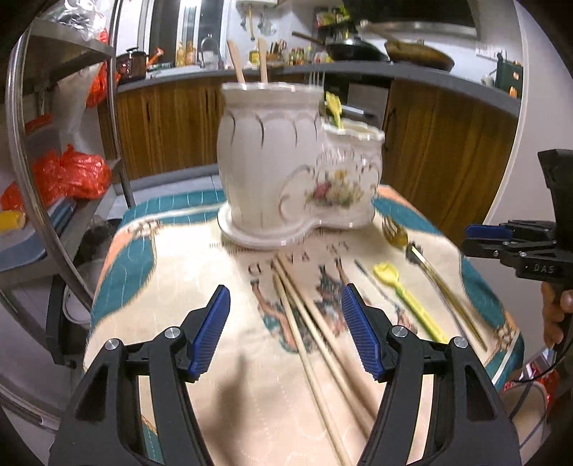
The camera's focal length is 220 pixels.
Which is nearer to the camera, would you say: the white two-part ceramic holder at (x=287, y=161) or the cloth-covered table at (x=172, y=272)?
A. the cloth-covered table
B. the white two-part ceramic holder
B
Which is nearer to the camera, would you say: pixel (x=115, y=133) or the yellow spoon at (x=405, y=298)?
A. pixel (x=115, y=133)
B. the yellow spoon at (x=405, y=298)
B
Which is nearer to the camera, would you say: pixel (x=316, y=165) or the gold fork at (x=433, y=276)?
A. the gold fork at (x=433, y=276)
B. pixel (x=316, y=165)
B
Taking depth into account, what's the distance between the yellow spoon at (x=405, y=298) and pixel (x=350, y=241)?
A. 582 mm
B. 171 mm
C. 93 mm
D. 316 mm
C
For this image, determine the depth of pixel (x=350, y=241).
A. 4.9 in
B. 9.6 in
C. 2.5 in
B
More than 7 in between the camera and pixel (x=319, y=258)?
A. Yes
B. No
A
